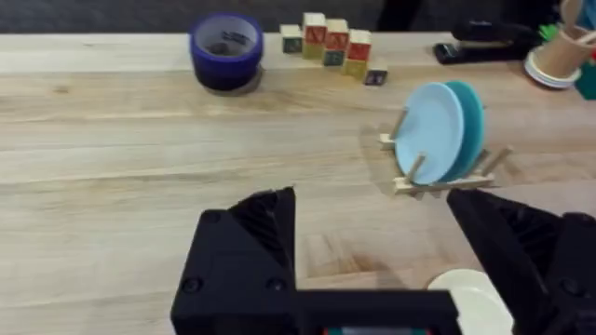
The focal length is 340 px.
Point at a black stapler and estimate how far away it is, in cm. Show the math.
Pixel: (494, 42)
Endpoints: (436, 44), (540, 37)
Span in the image = √((540 - 436)² + (44 - 37)²) = 104 px
Physical span ≈ 17.0 cm
Distance from the camera = focal length × physical span / span in the image = 340 × 17.0 / 104 = 55.6 cm
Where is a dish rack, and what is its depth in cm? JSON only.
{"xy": [479, 178], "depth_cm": 41.9}
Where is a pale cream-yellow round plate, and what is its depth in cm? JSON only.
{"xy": [485, 319], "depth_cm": 34.6}
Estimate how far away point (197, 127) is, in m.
0.452
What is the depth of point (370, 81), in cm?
51.2
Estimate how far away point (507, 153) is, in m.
0.380
